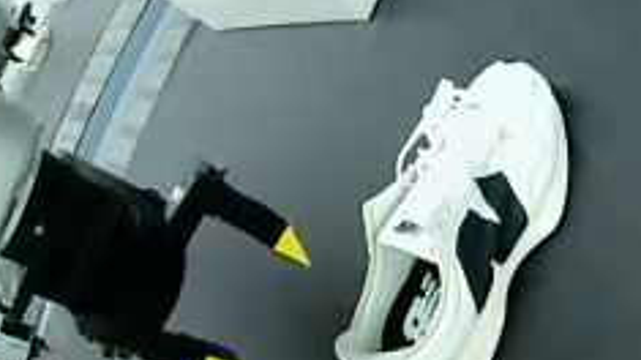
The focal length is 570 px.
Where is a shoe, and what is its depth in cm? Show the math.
Position in the image: (462, 235)
Endpoints: (378, 191), (527, 260)
Span in pixels = √((527 - 378)² + (260 - 191)²) = 164 px
Physical span ≈ 12.7 cm
Distance from the camera = focal length × physical span / span in pixels = 570 × 12.7 / 164 = 44.1 cm
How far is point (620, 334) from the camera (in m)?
0.400
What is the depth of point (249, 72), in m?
0.787
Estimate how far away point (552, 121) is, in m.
0.442
